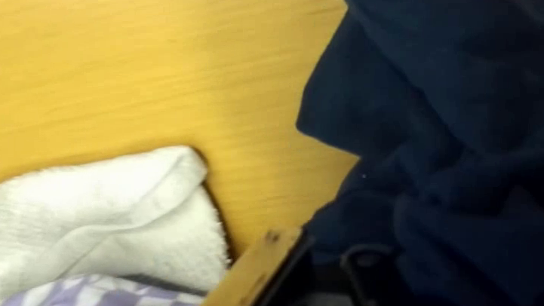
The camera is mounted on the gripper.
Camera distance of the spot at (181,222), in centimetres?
29.2 cm
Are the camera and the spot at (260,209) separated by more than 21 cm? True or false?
True
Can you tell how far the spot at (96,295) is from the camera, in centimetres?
25.3 cm
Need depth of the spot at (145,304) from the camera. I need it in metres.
0.251 m
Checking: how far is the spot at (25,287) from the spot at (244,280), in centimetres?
23.1 cm
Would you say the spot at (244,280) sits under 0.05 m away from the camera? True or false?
False
